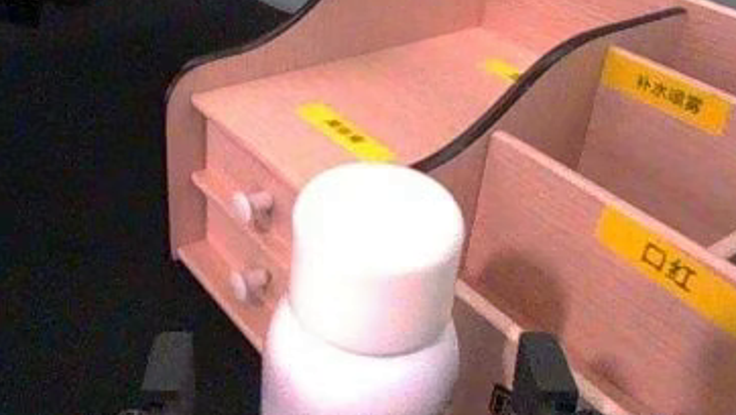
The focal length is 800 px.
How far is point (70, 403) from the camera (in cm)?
29.5
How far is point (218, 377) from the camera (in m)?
0.311
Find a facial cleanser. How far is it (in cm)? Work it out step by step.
Position in the image: (358, 371)
Opposite edges: (267, 344), (458, 353)
Span in pixels = sqrt((458 - 267)^2 + (353 - 344)^2) = 191 px
True span ≈ 4.1 cm
Depth = focal length * true span / span in pixels = 800 * 4.1 / 191 = 17.2 cm
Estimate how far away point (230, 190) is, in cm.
33.0
